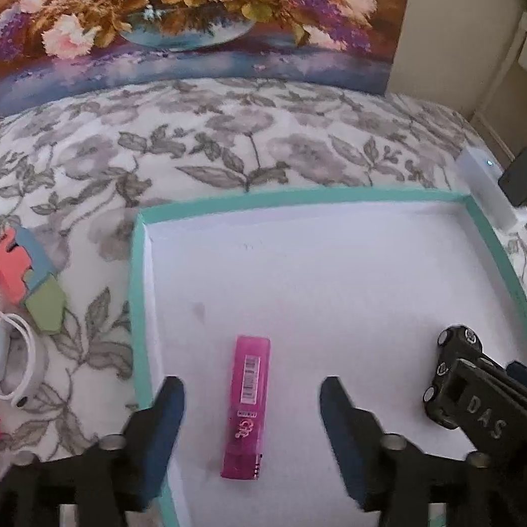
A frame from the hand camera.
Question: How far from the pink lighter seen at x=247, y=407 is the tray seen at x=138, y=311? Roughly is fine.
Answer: 8 cm

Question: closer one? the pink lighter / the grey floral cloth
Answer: the pink lighter

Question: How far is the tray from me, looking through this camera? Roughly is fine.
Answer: 16 cm

